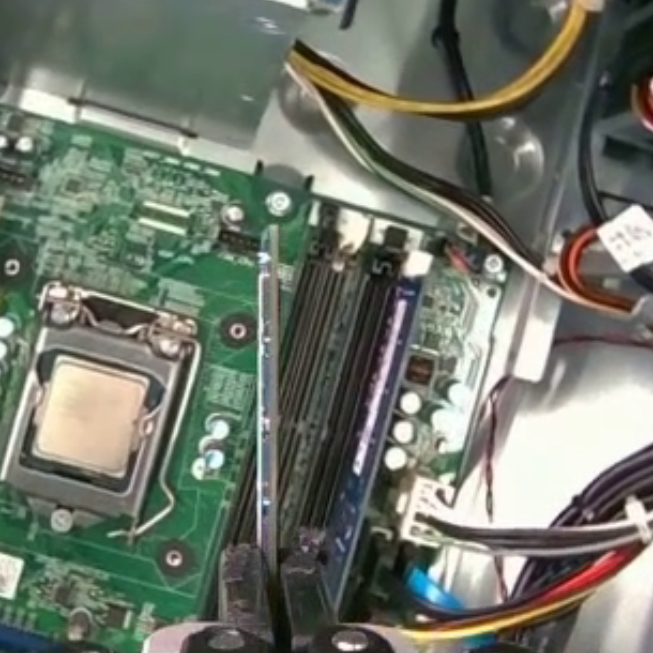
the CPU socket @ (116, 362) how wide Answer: It measures about 50 mm.
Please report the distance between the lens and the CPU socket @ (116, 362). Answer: The CPU socket @ (116, 362) sits about 267 mm away.
